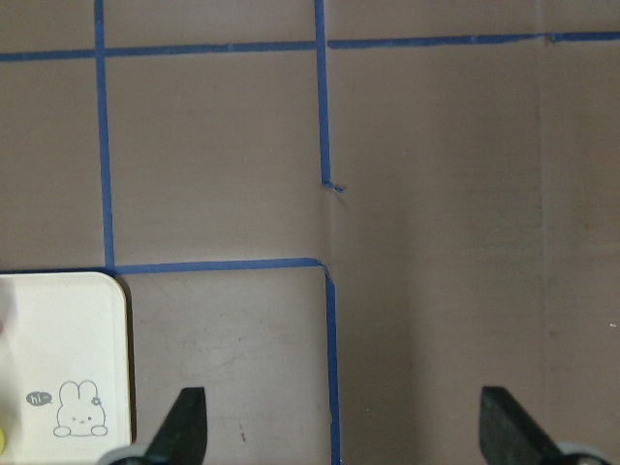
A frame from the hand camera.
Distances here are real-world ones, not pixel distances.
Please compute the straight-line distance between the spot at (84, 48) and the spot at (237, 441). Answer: It's about 18 inches.
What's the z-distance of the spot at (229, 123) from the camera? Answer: Maybe 19 inches.
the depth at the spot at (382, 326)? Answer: It's about 20 inches away.
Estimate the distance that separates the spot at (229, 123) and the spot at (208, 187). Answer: 3 inches or so.
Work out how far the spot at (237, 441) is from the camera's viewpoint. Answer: That's 20 inches.
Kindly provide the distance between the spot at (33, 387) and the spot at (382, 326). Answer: Looks like 15 inches.
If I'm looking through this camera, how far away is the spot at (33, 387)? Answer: Close to 20 inches.
